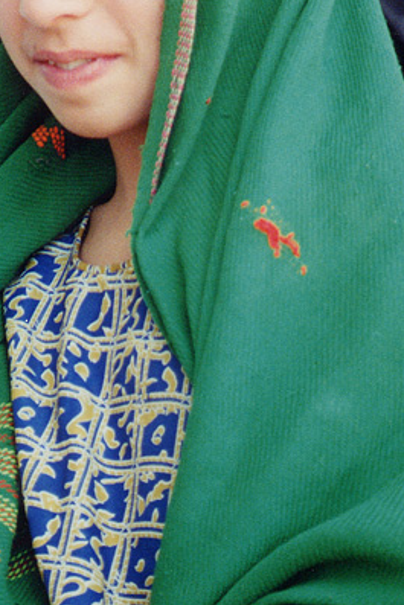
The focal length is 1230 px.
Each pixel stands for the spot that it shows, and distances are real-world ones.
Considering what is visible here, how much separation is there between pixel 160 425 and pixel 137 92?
0.32 m

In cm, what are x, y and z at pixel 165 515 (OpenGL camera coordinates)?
(-3, -20, -115)

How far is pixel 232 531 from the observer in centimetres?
109

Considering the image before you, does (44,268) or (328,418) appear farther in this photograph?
(44,268)

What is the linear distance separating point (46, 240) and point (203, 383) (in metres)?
0.37

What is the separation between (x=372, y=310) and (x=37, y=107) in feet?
1.66

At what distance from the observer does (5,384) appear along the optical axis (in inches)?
51.6

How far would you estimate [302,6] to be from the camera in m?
1.17

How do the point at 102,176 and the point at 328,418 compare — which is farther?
the point at 102,176

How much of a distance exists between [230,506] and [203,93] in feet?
1.24

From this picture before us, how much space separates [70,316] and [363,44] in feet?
1.35

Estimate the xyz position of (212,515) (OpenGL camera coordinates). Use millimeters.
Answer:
(9, -184, -1080)

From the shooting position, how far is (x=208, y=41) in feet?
3.73

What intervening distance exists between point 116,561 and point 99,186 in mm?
436

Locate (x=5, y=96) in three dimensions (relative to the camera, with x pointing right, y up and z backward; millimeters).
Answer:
(-227, 238, -1416)

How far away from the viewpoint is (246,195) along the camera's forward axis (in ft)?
3.65

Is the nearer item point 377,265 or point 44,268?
point 377,265

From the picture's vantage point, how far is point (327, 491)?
1.09 m

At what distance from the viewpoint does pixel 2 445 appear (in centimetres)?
125

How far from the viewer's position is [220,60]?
3.75ft

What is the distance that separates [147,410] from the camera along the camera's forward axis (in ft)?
3.93
